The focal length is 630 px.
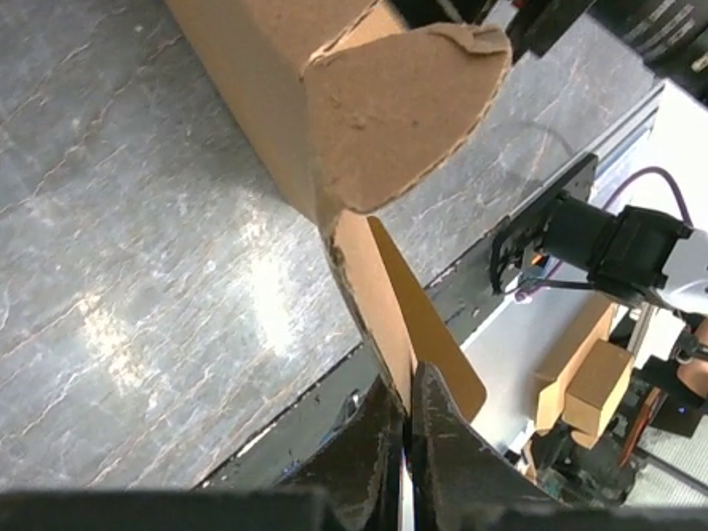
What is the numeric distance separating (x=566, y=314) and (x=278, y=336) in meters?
0.63

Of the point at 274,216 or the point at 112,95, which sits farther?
the point at 274,216

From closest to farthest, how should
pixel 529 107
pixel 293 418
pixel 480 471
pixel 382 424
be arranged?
pixel 480 471, pixel 382 424, pixel 293 418, pixel 529 107

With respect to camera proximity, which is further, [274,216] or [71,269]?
[274,216]

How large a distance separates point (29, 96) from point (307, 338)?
0.730 ft

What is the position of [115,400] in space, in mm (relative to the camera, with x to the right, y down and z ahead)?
(-109, 62, 296)

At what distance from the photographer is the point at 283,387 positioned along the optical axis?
15.72 inches

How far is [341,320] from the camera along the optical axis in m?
0.42

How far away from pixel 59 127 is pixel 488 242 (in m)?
0.39

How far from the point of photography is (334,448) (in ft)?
0.30

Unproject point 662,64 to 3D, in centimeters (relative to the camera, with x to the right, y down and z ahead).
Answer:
(10.4, -6.8, 20.3)

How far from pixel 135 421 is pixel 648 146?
2.522ft

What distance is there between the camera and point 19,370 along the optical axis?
0.25m

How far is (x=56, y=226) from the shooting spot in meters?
0.24

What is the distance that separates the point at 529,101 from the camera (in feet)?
1.63

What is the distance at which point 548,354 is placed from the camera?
900mm

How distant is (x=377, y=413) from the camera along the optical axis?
10.7cm

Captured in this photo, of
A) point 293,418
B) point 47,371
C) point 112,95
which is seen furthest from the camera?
point 293,418

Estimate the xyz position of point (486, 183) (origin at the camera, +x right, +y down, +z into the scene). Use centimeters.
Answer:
(10.7, -6.6, 49.8)

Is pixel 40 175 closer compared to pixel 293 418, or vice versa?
pixel 40 175

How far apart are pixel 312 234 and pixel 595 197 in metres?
0.49

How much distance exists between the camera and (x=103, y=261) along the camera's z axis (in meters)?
0.26

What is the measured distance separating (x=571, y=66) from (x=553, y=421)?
0.61 meters
